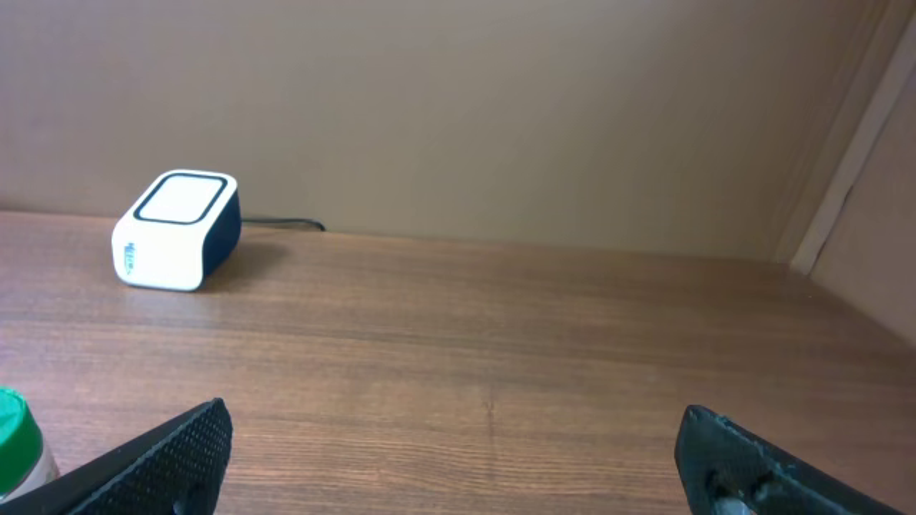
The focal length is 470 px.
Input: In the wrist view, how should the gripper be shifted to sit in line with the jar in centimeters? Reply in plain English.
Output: Needs 19.0 centimeters to the left and 9.6 centimeters down to point at the jar.
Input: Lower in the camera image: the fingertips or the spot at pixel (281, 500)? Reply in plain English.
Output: The spot at pixel (281, 500) is lower in the camera image.
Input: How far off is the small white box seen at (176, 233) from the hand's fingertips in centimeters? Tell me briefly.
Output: approx 44.5 centimeters
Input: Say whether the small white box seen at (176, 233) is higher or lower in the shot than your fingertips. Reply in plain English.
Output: The small white box seen at (176, 233) is higher in the shot.
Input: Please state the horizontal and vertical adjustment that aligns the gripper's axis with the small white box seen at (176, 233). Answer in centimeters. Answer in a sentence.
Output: The gripper should go 27.0 centimeters to the left and 9.5 centimeters down.
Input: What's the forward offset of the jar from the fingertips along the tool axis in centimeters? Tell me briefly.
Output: I'd say 7.5 centimeters.
